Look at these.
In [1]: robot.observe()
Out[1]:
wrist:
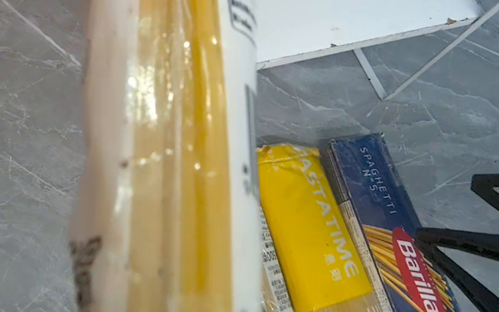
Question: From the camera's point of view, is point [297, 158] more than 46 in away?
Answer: No.

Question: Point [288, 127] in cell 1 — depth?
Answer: Roughly 20.1 in.

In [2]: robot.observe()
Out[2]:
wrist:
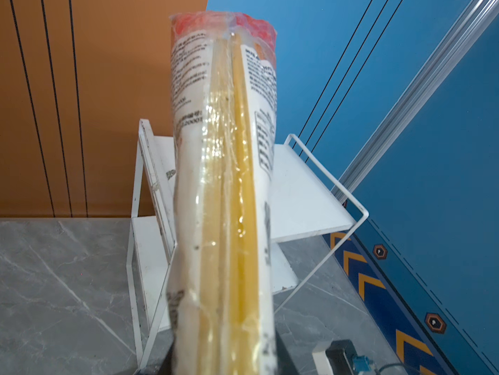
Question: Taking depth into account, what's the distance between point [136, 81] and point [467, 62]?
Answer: Roughly 29.4 in.

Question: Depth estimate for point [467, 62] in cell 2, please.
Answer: Roughly 24.1 in.

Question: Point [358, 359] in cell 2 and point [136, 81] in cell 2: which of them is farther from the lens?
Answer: Point [136, 81] in cell 2.

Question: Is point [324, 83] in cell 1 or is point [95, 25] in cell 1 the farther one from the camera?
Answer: Point [324, 83] in cell 1.

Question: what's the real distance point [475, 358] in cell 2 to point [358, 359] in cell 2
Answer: Roughly 19.4 in.

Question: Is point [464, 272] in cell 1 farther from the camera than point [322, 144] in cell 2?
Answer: No.

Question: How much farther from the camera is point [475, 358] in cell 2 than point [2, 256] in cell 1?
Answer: 8.0 in.

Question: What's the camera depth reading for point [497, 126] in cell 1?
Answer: Roughly 24.0 in.

